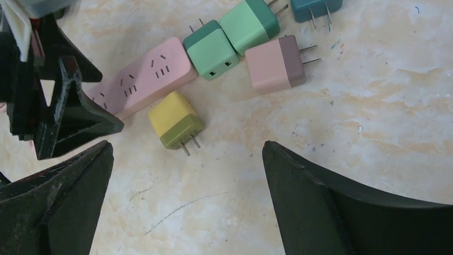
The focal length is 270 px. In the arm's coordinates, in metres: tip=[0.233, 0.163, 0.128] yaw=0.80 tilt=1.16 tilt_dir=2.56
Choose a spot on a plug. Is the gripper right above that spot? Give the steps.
Plug: at (177, 122)
Where the gripper would land: (240, 159)
Gap right in the picture ≈ -0.053 m
Gap up in the picture ≈ 0.033 m
Picture right, in the arm's axes = (cos(yaw), sin(yaw)) = (cos(0.80), sin(0.80)) = (0.697, 0.717)
Picture up, in the arm's axes = (-sin(yaw), cos(yaw)) = (-0.717, 0.697)
Move = gap right * picture right + gap up * picture up = -0.053 * (0.697, 0.717) + 0.033 * (-0.717, 0.697) = (-0.061, -0.015) m
Target = tip + move = (0.233, 0.163) + (-0.061, -0.015) = (0.172, 0.148) m
Length of the move = sqrt((-0.061)^2 + (-0.015)^2) = 0.063 m
Lined up (within 0.02 m)? 0.063 >= 0.02, so no
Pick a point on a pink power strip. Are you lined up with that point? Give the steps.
Pink power strip: at (159, 72)
Where the gripper would land: (240, 159)
Gap right in the picture ≈ -0.074 m
Gap up in the picture ≈ 0.087 m
Picture right, in the arm's axes = (cos(yaw), sin(yaw)) = (cos(0.80), sin(0.80)) = (0.697, 0.717)
Picture up, in the arm's axes = (-sin(yaw), cos(yaw)) = (-0.717, 0.697)
Move = gap right * picture right + gap up * picture up = -0.074 * (0.697, 0.717) + 0.087 * (-0.717, 0.697) = (-0.114, 0.008) m
Target = tip + move = (0.233, 0.163) + (-0.114, 0.008) = (0.119, 0.171) m
Length of the move = sqrt((-0.114)^2 + 0.008^2) = 0.114 m
Lined up (within 0.02 m)? 0.114 >= 0.02, so no
